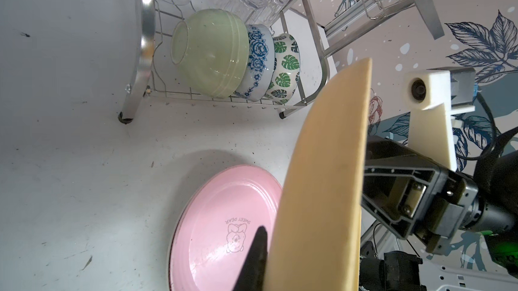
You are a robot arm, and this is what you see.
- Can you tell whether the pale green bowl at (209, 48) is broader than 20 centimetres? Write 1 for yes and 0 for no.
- 0
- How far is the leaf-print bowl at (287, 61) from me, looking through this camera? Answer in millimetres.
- Around 325 millimetres.
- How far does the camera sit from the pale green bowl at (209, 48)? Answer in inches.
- 9.4 inches from the camera.
